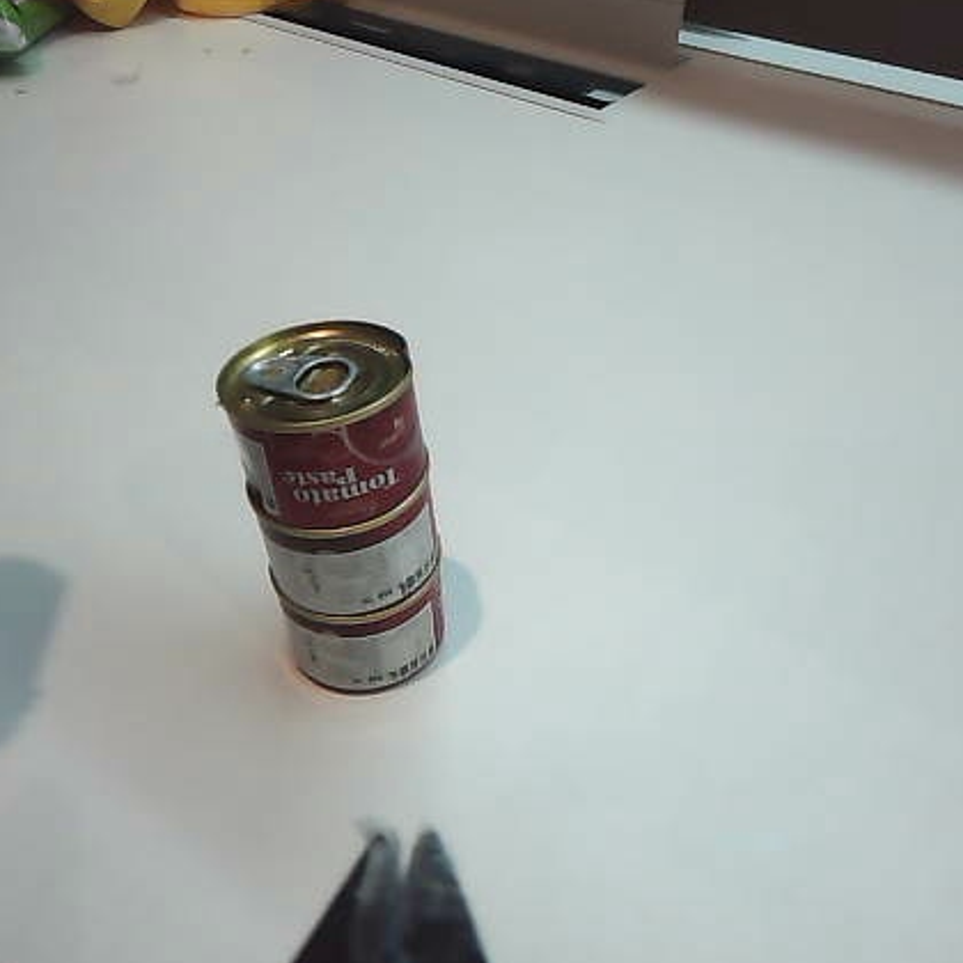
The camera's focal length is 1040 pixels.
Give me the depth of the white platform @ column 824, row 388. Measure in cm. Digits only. 46
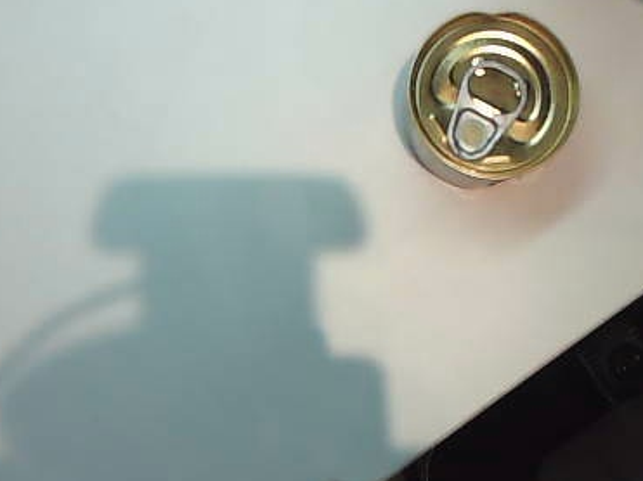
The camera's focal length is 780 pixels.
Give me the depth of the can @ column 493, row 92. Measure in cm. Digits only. 25
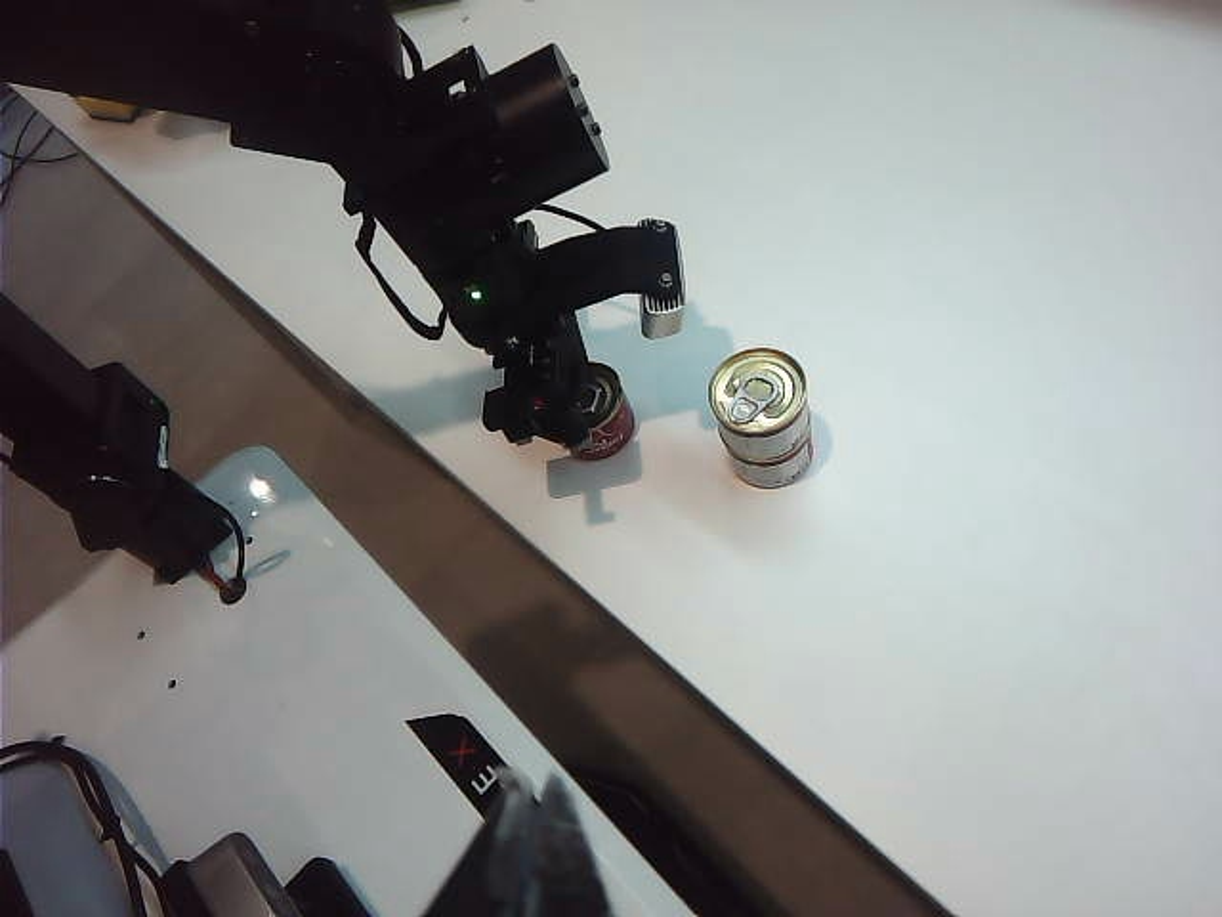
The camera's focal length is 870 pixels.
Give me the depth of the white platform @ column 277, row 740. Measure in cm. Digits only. 53
